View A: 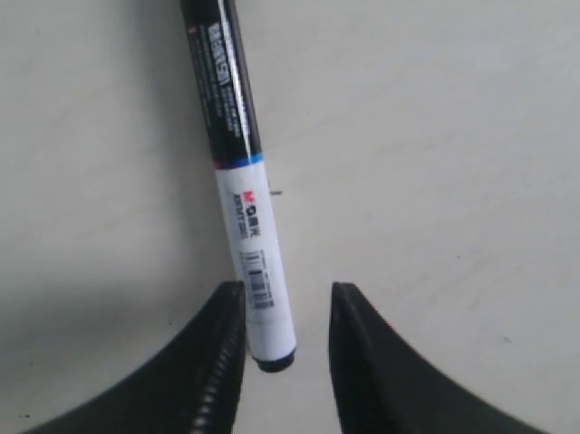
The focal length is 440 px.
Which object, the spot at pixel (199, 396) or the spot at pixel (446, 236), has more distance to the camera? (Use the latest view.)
spot at pixel (446, 236)
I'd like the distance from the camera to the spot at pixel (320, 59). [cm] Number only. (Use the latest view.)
13
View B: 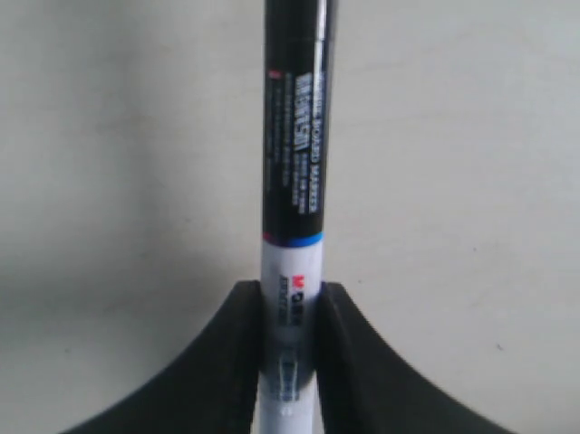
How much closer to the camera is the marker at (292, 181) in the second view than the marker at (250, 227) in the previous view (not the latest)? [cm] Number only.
4
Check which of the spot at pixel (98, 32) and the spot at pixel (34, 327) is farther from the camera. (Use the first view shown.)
spot at pixel (34, 327)
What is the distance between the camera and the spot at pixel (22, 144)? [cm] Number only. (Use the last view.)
12
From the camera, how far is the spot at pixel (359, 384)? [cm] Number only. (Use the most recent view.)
7
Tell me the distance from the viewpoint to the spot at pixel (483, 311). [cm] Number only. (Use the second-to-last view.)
16
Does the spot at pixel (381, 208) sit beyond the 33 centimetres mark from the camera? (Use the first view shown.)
No
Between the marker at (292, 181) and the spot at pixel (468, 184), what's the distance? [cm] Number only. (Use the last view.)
7
